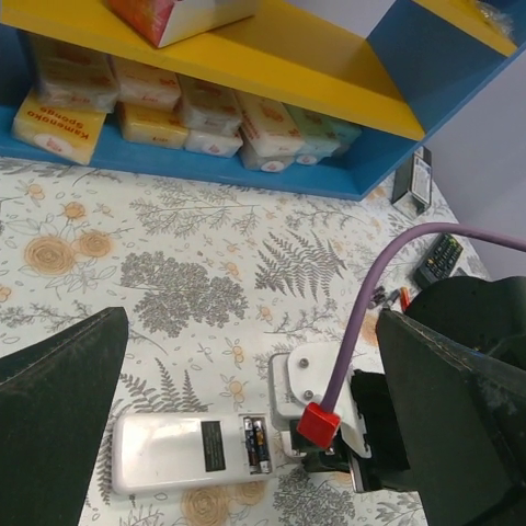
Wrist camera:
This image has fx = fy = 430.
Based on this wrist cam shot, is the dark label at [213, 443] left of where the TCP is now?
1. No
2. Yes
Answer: 2. Yes
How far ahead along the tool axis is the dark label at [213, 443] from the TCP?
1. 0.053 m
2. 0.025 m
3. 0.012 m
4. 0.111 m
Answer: 2. 0.025 m
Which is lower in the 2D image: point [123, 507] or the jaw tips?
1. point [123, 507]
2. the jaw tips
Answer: 1. point [123, 507]
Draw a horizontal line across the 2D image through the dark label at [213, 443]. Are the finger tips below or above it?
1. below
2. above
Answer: 2. above
